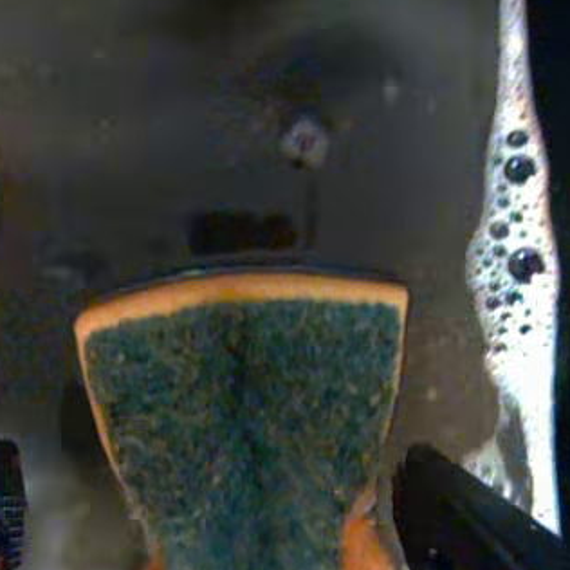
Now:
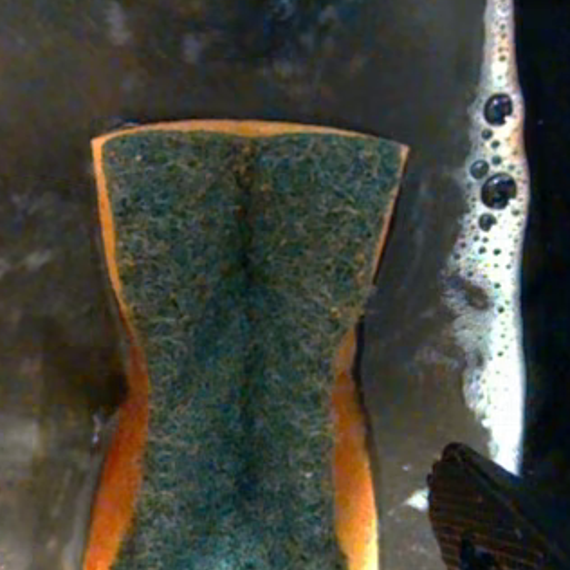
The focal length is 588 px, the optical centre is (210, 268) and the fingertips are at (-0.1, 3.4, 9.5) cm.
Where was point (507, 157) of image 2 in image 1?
[533, 229]
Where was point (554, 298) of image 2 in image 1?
out of view
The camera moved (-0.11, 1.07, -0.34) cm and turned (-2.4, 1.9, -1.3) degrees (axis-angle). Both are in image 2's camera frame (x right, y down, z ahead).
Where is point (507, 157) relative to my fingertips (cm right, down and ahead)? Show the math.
Same point in image 1: (533, 229)
Lens distortion: small
Without the rotation = (533, 229) rotated by (2.4, -1.9, 1.3) degrees = (510, 212)
Disparity in y = 212 - 157 = 55 px
Pixels from centre = 212 - 268 = -56 px
Depth = (focal length × move down - pixels from centre × move ahead) / disparity = (588 × 1.07 - (-56) × (-0.34)) / 55 = (629.16 - 19.04) / 55 = 610.12 / 55 = 11.1 cm
Right of the camera = (x - centre x) × depth / focal length = (507 - 210) × 11.1 / 588 = 5.6 cm
Down from the camera = (y - centre y) × depth / focal length = (157 - 268) × 11.1 / 588 = -2.1 cm
From the fingertips = (right, down, depth) - fingertips = (5.6, -2.1, 11.1) - (-0.1, 3.4, 9.5) = (5.7, -5.5, 1.6) cm
Would the fingertips close on that exact spot? no
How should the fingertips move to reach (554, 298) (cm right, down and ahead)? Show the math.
Same point in image 1: out of view, so can't triangulate
Depth by eye ≈ 11.0 cm
Right of the camera = (x - centre x) × depth / focal length = (554 - 210) × 11.0 / 588 = 6.4 cm
Down from the camera = (y - centre y) × depth / focal length = (298 - 268) × 11.0 / 588 = 0.6 cm
From the fingertips = (right, down, depth) - fingertips = (6.4, 0.6, 11.0) - (-0.1, 3.4, 9.5) = (6.5, -2.8, 1.5) cm
Would the fingertips close on that exact spot? no
